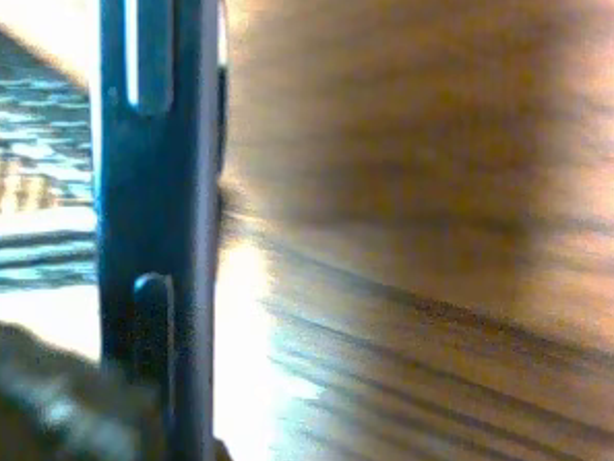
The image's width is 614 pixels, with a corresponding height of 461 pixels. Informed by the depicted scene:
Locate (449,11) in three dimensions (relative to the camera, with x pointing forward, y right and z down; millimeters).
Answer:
(98, 19, -31)

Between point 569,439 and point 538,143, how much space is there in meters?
0.04

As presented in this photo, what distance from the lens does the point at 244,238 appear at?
0.14m

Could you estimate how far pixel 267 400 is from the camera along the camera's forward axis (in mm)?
136

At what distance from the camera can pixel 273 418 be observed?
13.6cm

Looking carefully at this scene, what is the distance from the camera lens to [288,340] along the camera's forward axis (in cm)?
13.0

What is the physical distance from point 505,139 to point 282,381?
0.210ft

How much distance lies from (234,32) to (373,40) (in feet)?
0.12

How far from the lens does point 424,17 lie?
101mm

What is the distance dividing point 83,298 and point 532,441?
0.07m

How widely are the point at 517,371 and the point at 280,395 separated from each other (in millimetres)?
52

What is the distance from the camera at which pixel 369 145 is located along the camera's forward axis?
0.11 m

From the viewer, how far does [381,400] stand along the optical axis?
0.11 meters

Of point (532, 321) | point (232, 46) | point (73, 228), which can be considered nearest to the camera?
point (532, 321)

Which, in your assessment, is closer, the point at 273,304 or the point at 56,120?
the point at 56,120

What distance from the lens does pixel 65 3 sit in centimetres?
19.4

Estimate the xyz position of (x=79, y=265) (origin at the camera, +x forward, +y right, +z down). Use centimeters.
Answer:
(11.5, -4.1, 0.6)

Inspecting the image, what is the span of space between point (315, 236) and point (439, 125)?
0.103 ft

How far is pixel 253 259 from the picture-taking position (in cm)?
13.6

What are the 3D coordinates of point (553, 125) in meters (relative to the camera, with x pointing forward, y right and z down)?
(0.090, 0.030, -0.013)

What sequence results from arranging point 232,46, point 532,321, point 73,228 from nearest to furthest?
point 532,321
point 73,228
point 232,46

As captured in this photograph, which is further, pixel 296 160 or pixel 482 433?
pixel 296 160

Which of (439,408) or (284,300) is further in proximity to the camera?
(284,300)
